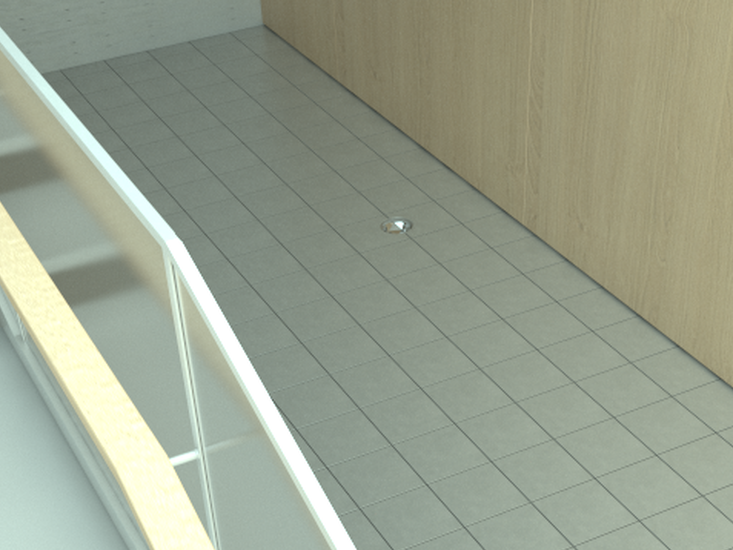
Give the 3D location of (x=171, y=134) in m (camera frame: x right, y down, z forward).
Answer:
(-1.25, -0.86, 8.74)

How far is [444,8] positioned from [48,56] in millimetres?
3301

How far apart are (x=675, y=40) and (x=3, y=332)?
3.38 metres

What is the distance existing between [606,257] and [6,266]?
4.72 metres

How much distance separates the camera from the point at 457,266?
7143 millimetres

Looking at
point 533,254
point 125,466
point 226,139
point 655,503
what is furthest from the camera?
point 226,139

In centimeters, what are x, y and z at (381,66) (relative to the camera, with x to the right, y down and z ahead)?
(10, -126, 864)

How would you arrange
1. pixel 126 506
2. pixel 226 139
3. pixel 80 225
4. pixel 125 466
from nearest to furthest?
pixel 125 466 → pixel 80 225 → pixel 126 506 → pixel 226 139

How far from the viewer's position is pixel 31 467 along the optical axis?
321 cm

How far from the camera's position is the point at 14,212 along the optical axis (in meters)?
3.07

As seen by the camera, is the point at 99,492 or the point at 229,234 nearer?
the point at 99,492

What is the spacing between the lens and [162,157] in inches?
333

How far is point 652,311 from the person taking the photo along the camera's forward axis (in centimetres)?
651

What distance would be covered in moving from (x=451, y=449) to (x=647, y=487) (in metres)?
0.88

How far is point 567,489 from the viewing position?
549 cm

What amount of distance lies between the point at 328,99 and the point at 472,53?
1780 millimetres

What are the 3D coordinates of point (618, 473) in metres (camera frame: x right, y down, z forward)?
(1.09, 0.85, 5.56)

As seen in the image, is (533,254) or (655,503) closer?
(655,503)

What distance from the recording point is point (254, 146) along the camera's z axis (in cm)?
853

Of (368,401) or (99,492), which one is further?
(368,401)

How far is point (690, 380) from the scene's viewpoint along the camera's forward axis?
20.2 ft

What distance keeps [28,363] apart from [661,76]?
139 inches

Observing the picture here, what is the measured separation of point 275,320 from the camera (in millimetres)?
6757
